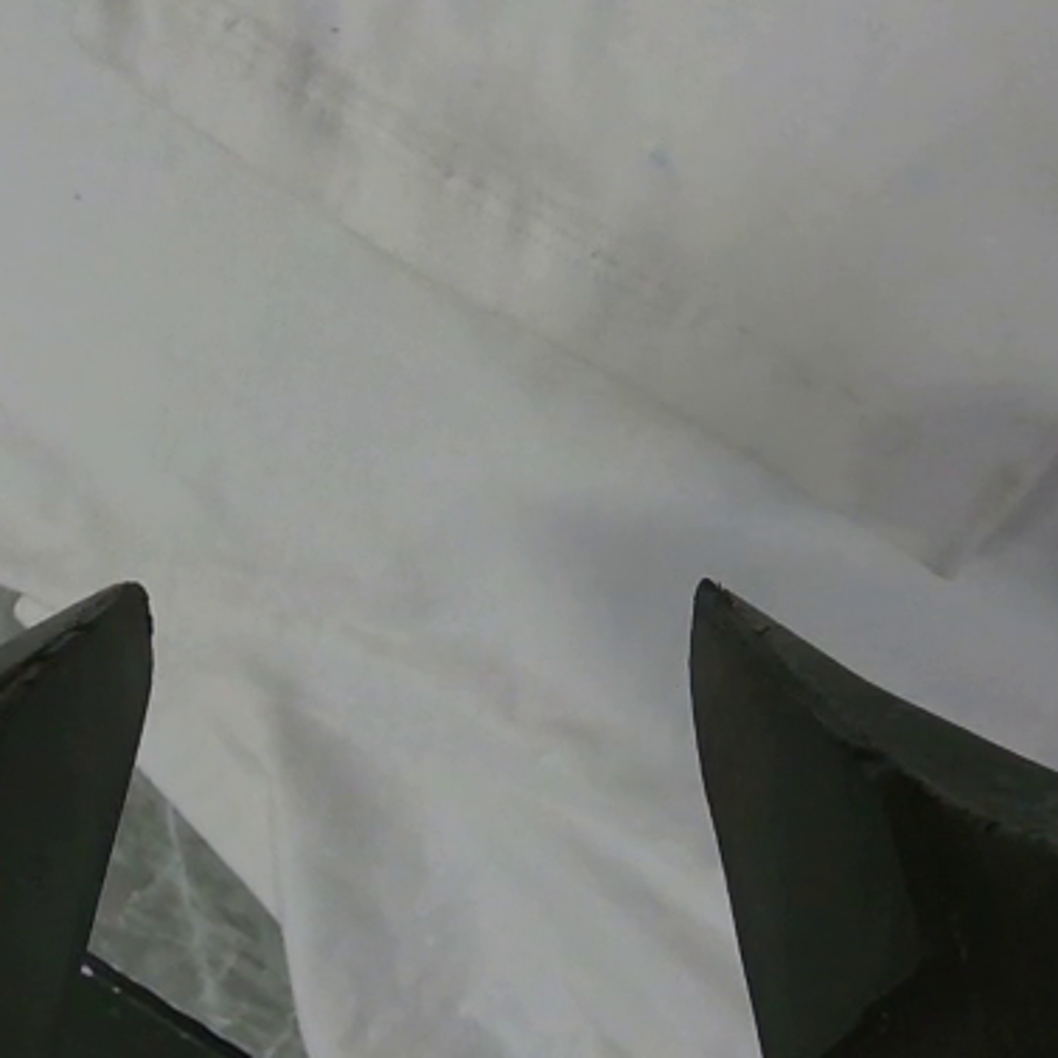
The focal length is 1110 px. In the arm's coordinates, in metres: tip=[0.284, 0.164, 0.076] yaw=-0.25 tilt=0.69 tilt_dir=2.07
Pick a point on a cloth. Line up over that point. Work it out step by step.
Cloth: at (85, 352)
Where the gripper would land: (598, 462)
Error right in the picture ≈ -0.124 m
Error up in the picture ≈ 0.004 m
Picture right, in the arm's axes = (cos(yaw), sin(yaw)) = (cos(-0.25), sin(-0.25)) = (0.969, -0.247)
Picture up, in the arm's axes = (-sin(yaw), cos(yaw)) = (0.247, 0.969)
Move = error right × picture right + error up × picture up = -0.124 × (0.969, -0.247) + 0.004 × (0.247, 0.969) = (-0.119, 0.035) m
Goal = tip + move = (0.284, 0.164) + (-0.119, 0.035) = (0.165, 0.199) m
Length of the move = √((-0.119)² + 0.035²) = 0.124 m
Lined up to begin with (within 0.02 m)? 0.124 ≥ 0.02, so no
